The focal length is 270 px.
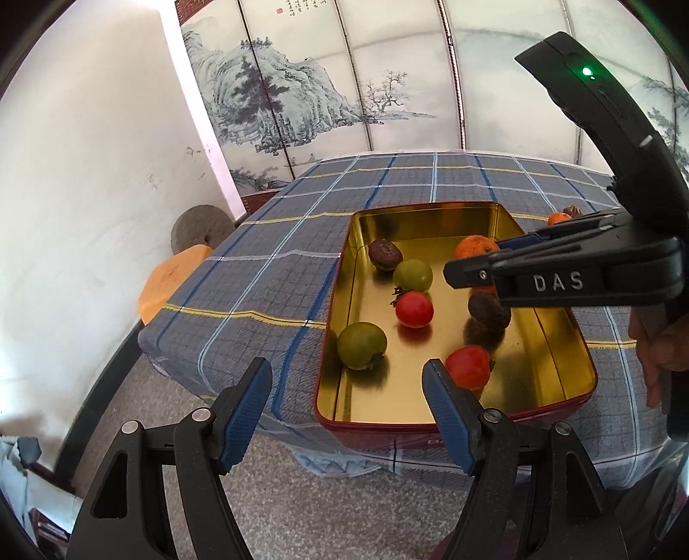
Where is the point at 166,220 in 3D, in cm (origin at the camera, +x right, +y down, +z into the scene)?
(-106.6, -41.9, 126.8)

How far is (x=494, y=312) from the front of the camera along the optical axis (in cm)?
17.8

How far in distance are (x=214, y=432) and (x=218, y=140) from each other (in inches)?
71.61

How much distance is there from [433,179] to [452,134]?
609mm

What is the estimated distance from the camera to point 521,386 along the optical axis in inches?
6.13

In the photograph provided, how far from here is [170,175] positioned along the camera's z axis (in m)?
1.223

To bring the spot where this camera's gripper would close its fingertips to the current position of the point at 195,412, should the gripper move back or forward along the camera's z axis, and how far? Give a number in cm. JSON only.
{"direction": "back", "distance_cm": 6.2}

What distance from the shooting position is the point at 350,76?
0.921 meters

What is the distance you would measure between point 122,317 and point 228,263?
1.280 metres

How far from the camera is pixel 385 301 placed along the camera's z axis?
249mm

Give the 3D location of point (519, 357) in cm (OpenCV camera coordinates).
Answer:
(13.8, 5.3, 17.2)

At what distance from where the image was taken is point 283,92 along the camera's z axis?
41.58 inches

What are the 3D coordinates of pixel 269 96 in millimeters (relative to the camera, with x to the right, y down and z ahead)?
(-405, -1033, 1083)

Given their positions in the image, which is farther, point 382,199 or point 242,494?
point 242,494

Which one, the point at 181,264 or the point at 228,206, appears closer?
the point at 181,264

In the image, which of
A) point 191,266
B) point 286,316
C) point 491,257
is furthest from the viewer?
point 191,266

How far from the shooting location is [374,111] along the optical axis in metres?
1.001

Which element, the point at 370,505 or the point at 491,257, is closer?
the point at 491,257

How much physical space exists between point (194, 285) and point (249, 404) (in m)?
0.333

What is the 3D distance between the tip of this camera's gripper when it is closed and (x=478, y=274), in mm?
90

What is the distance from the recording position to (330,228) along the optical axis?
0.380m

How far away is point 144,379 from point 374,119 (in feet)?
5.694

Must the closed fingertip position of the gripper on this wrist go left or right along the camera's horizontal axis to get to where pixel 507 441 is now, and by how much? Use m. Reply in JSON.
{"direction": "right", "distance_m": 0.046}

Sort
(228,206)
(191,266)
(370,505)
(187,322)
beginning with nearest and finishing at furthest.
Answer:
1. (187,322)
2. (370,505)
3. (191,266)
4. (228,206)

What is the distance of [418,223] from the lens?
29.2 cm

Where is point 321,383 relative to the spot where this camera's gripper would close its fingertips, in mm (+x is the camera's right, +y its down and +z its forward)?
(-14, 20, 19)

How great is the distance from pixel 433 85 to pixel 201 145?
4.752ft
